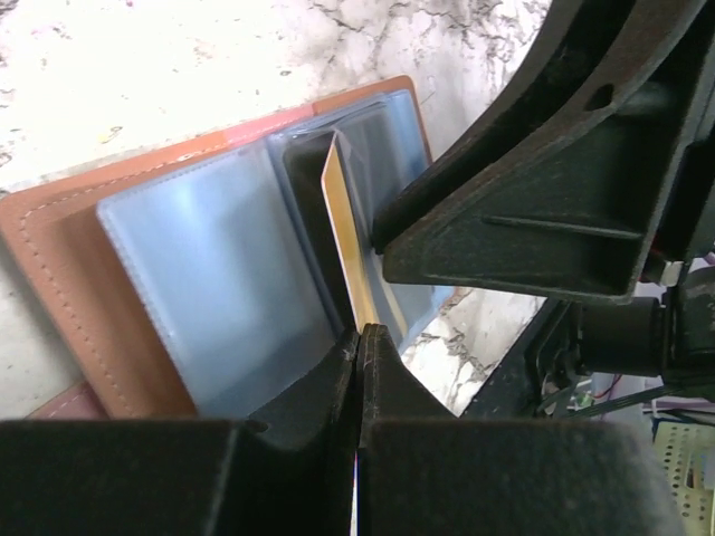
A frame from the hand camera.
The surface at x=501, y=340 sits 29.2 cm from the camera.
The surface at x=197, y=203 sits 12.6 cm from the camera.
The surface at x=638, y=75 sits 12.4 cm from the camera.
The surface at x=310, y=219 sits 15.6 cm from the camera.
